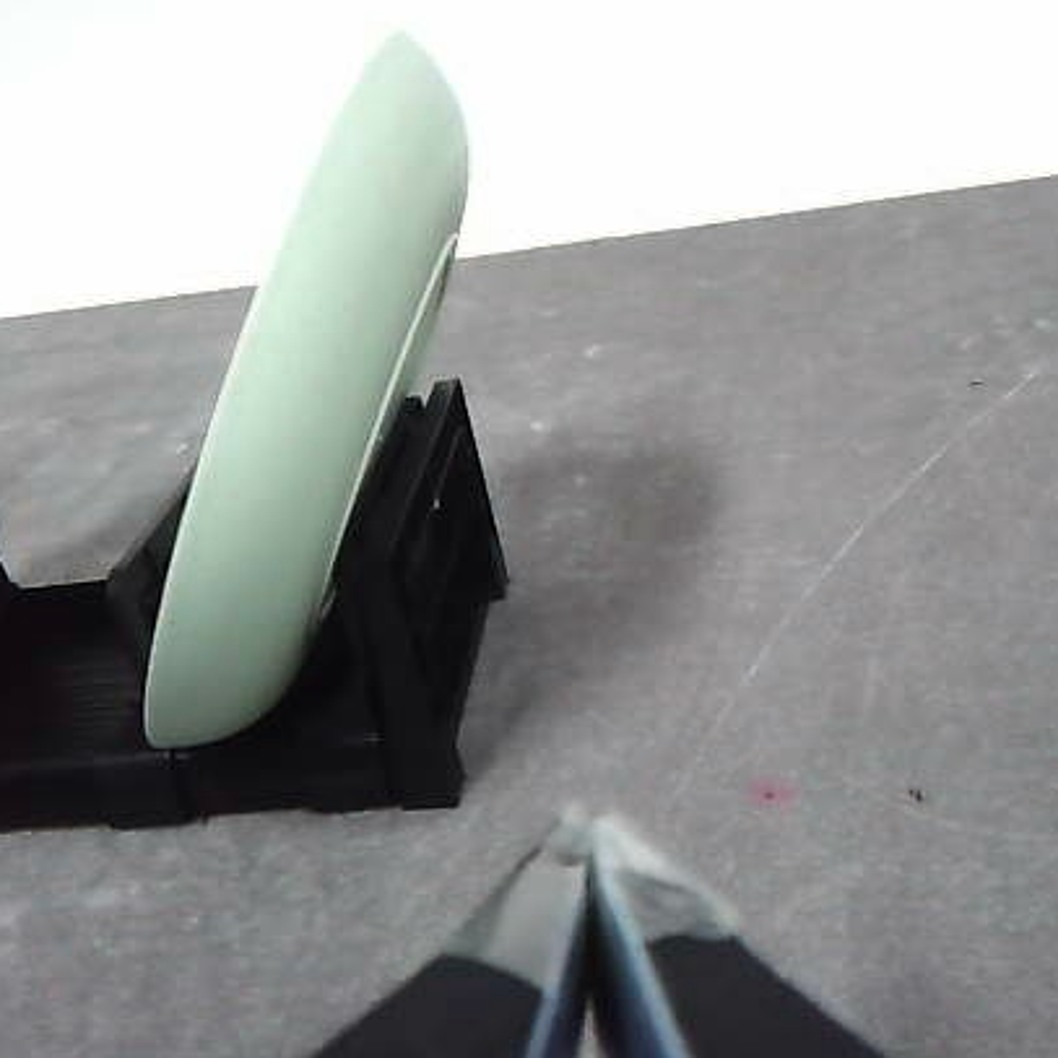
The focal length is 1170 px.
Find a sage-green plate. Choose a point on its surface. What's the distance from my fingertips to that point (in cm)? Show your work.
Where the fingertips would meet: pixel (591, 846), depth: about 13.4 cm
Sage-green plate: pixel (344, 310), depth: about 24.1 cm
Ahead = object depth - fingertip depth = 24.1 - 13.4 = 10.7 cm
Right of the fingertips: about -5.1 cm
Down from the fingertips: about -9.0 cm
Distance = sqrt(ahead^2 + right^2 + down^2) = sqrt(10.7^2 + (-5.1)^2 + (-9.0)^2) = 14.9 cm
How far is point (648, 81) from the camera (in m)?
0.693
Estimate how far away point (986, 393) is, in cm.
47.7
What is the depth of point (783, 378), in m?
0.525
